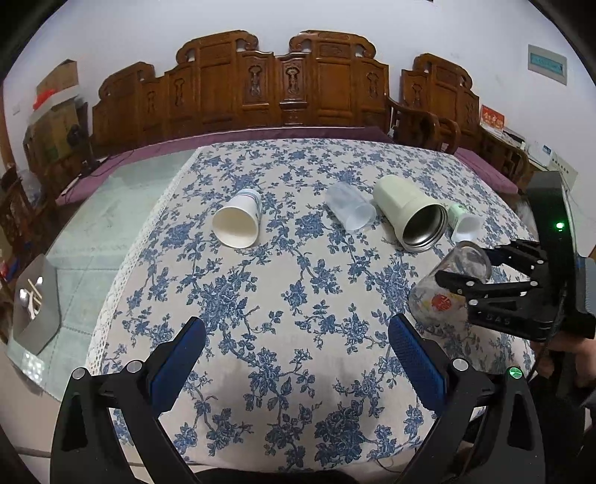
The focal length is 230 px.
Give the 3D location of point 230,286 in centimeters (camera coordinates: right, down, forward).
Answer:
(-8.9, 4.4, 29.1)

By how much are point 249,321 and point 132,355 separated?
164mm

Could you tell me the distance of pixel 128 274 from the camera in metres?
0.297

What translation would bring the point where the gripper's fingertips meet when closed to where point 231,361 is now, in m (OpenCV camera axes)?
(-0.071, 0.082, 0.090)

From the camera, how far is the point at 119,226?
39.1 centimetres

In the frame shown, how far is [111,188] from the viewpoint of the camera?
53.6 centimetres

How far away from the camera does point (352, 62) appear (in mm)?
992

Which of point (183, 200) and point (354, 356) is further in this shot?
point (183, 200)

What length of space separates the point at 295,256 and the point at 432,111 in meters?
1.552

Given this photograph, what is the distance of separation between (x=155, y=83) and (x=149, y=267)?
1460 millimetres

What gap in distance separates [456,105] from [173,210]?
1.809 m

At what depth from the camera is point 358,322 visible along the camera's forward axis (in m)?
0.257

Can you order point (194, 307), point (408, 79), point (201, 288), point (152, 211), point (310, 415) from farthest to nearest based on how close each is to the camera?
point (408, 79)
point (152, 211)
point (201, 288)
point (194, 307)
point (310, 415)

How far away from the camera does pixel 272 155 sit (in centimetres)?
58.8

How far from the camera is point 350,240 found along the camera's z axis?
0.356 meters

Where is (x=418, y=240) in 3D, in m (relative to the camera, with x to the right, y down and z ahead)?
(0.199, -0.021, 0.342)

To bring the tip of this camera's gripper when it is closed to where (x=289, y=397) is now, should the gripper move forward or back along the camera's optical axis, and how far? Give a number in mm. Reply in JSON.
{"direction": "forward", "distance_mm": 66}

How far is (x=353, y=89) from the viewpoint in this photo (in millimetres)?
1093

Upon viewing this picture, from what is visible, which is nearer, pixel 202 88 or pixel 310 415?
pixel 310 415

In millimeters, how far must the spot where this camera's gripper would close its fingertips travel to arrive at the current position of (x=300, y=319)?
136

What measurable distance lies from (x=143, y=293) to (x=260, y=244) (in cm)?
19.5

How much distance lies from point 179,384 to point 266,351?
16.2 centimetres

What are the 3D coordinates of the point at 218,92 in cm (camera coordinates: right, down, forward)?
(-47.5, -96.0, 106.2)

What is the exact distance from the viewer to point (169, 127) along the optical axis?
1136 millimetres

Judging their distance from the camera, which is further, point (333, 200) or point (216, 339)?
point (333, 200)

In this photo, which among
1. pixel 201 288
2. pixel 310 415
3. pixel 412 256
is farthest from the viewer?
pixel 412 256

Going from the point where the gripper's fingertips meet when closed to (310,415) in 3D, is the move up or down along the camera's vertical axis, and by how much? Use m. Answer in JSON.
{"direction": "down", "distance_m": 0.124}
